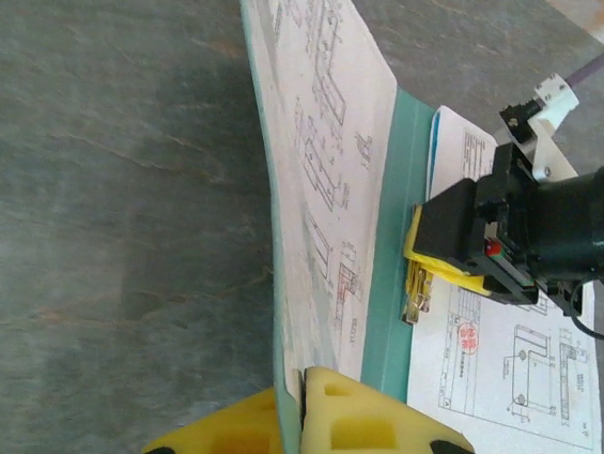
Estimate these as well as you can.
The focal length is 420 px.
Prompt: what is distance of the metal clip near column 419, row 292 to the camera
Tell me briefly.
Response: It's roughly 31.1 cm from the lens.

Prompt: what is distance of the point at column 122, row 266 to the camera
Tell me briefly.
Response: It's roughly 23.0 cm from the lens.

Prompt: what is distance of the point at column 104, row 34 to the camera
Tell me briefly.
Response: It's roughly 26.5 cm from the lens.

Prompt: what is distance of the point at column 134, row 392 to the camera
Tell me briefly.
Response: It's roughly 21.5 cm from the lens.

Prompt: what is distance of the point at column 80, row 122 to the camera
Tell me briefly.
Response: It's roughly 24.2 cm from the lens.

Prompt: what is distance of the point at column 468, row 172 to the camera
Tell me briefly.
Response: It's roughly 37.9 cm from the lens.

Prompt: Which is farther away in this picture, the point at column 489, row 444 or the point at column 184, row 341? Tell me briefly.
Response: That's the point at column 489, row 444.

